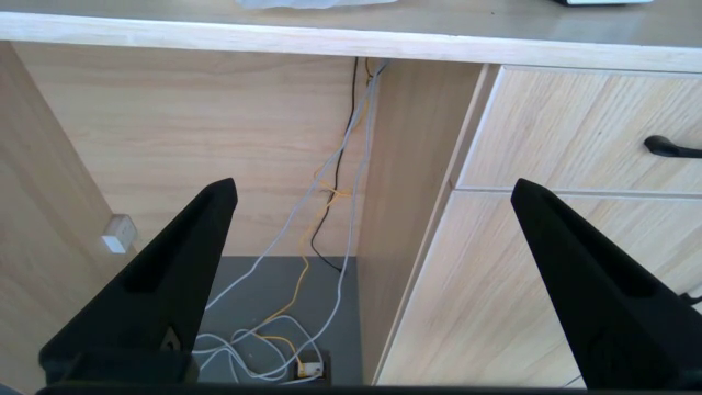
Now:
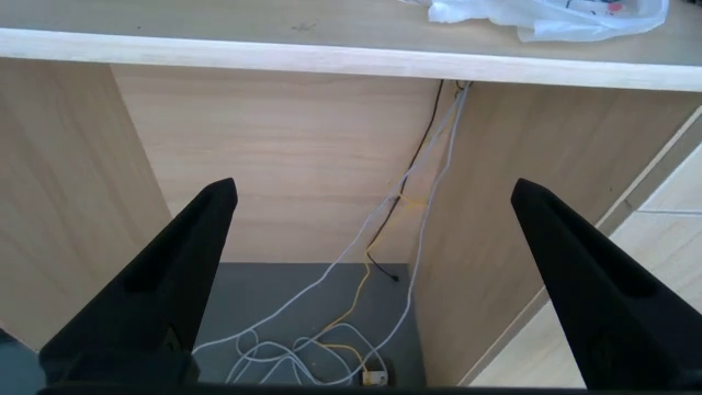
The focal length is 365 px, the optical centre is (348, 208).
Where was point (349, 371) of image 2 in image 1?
[284, 362]
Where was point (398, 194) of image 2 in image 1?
[333, 186]
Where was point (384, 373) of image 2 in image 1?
[320, 364]
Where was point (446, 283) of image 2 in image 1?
[370, 274]
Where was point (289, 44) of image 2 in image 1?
[14, 15]
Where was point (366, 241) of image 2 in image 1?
[308, 234]
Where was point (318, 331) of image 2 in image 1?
[258, 323]
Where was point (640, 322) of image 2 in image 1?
on the gripper
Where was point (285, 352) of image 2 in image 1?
[222, 344]
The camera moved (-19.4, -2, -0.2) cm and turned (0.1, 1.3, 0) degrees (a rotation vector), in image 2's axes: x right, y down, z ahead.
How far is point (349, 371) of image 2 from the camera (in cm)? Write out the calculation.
Match in image 1: (284, 362)
Lens distortion: small
Without the rotation = (284, 362) rotated by (-0.1, -1.3, 0) degrees = (275, 363)
Disparity in x = 275 - 349 = -74 px
Pixels from centre = 275 - 348 = -73 px
Depth = (focal length × move right - pixels from centre × move ahead) / disparity = (365 × (-19.4) - (-73) × (-0.2)) / (-74) = (-7081 - 14.6) / (-74) = -7095.6 / (-74) = 95.9 cm
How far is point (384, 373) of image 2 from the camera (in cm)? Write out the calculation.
Match in image 1: (320, 364)
Lens distortion: small
Without the rotation = (320, 364) rotated by (-0.1, -1.3, 0) degrees = (312, 365)
Disparity in x = 312 - 384 = -72 px
Pixels from centre = 312 - 348 = -36 px
Depth = (focal length × move right - pixels from centre × move ahead) / disparity = (365 × (-19.4) - (-36) × (-0.2)) / (-72) = (-7081 - 7.2) / (-72) = -7088.2 / (-72) = 98.4 cm
